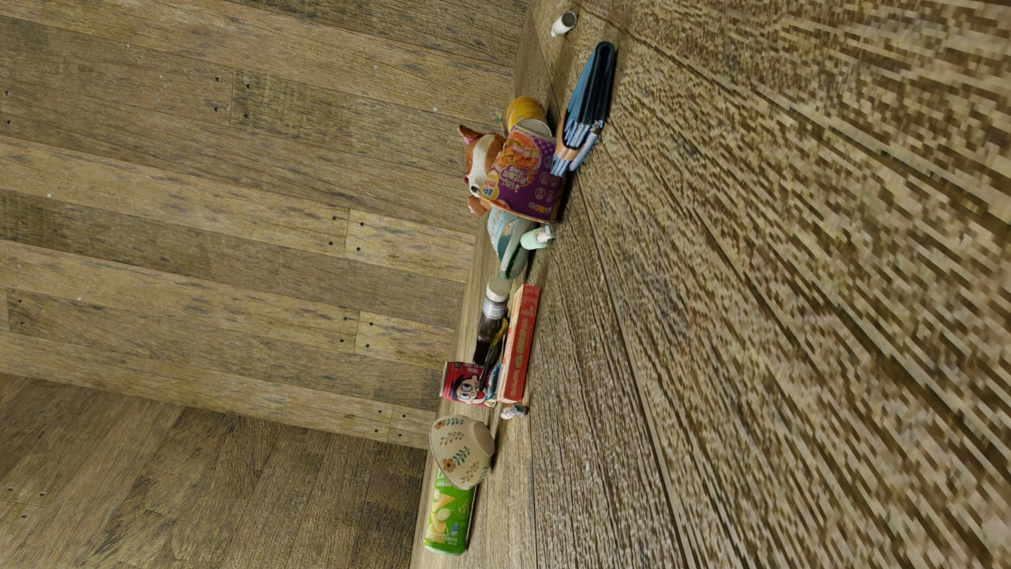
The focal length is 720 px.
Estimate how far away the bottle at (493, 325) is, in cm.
118.1
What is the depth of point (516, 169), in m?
0.860
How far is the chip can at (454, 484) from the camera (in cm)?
121.6
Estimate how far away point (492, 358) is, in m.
1.106
